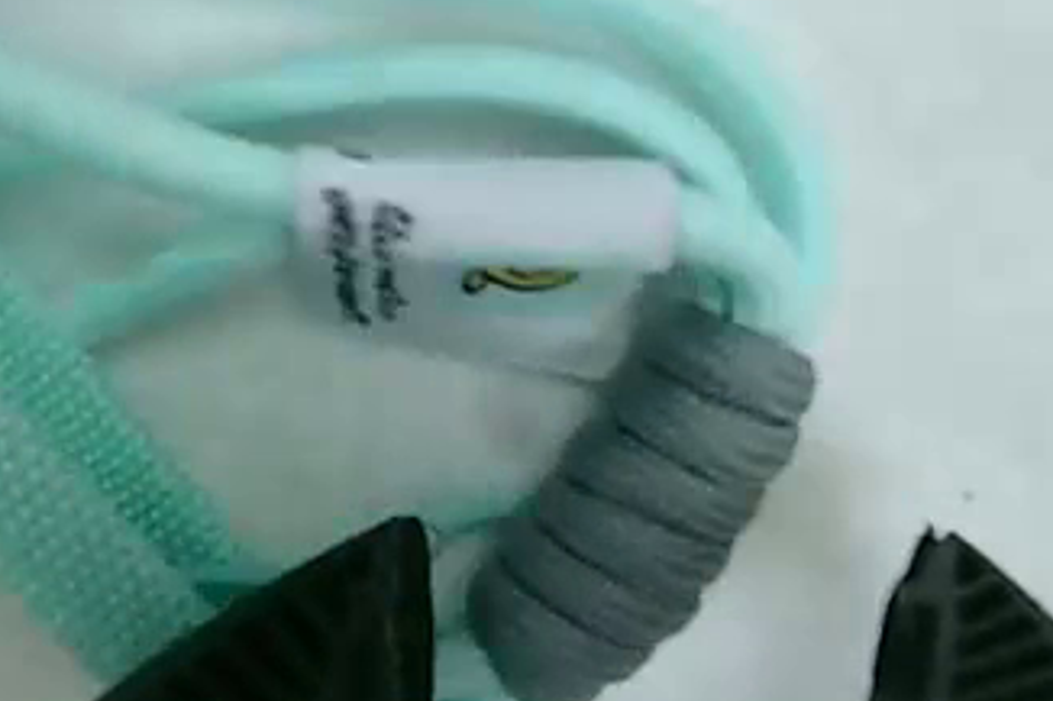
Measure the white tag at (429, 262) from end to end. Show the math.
Physical span ≈ 3.3 cm
Edge pixels: (299, 258), (664, 270)
Span in pixels = sqrt((664 - 299)^2 + (270 - 258)^2) = 365 px
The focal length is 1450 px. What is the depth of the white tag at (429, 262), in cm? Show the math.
Depth = focal length * physical span / span in pixels = 1450 * 3.3 / 365 = 13.1 cm
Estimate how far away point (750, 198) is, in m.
0.137
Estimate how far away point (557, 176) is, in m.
0.126
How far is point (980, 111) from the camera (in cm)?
13.3
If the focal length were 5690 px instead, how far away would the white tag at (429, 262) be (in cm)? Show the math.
Depth = focal length * physical span / span in pixels = 5690 * 3.3 / 365 = 51.4 cm
